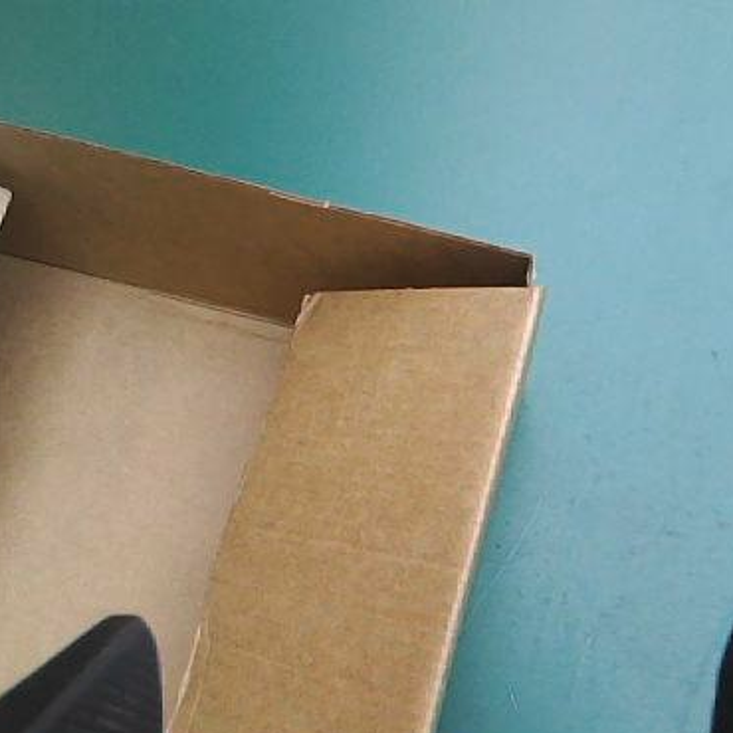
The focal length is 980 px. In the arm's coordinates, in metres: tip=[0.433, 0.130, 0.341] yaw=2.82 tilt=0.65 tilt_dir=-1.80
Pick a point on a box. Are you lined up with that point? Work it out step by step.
Box: at (230, 415)
Going straight down, the gripper lands at: (467, 709)
Gap right in the picture ≈ -0.098 m
Gap up in the picture ≈ 0.114 m
Picture right, in the arm's axes = (cos(yaw), sin(yaw)) = (cos(2.82), sin(2.82)) = (-0.949, 0.316)
Picture up, in the arm's axes = (-sin(yaw), cos(yaw)) = (-0.316, -0.949)
Move = gap right · picture right + gap up · picture up = -0.098 · (-0.949, 0.316) + 0.114 · (-0.316, -0.949) = (0.057, -0.139) m
New position = tip + move = (0.433, 0.130) + (0.057, -0.139) = (0.490, -0.009) m
Distance to move = √(0.057² + (-0.139)²) = 0.150 m
Lined up (within 0.02 m)? 0.150 ≥ 0.02, so no
